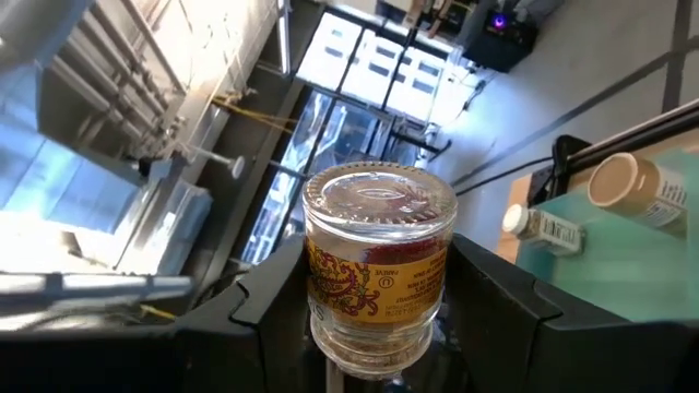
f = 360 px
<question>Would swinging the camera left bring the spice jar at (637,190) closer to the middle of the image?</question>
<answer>no</answer>
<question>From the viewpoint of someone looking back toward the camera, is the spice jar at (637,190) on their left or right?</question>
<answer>left</answer>
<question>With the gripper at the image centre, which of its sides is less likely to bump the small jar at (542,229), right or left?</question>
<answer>left</answer>
